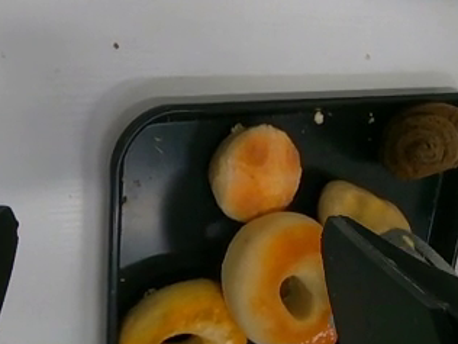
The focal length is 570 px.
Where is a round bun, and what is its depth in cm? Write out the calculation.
Position in the image: (254, 173)
Edge pixels: (211, 185), (299, 156)
Apparent size = √((299 - 211)² + (185 - 156)²) = 93 px
Physical size ≈ 6.4 cm
Distance = focal length · physical size / apparent size = 570 · 6.4 / 93 = 39.2 cm
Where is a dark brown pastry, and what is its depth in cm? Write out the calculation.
Position in the image: (431, 140)
Edge pixels: (419, 105), (441, 173)
Apparent size = √((441 - 419)² + (173 - 105)²) = 71 px
Physical size ≈ 5.6 cm
Distance = focal length · physical size / apparent size = 570 · 5.6 / 71 = 45.0 cm
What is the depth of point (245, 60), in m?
0.376
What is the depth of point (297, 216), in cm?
36.8
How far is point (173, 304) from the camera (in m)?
0.368
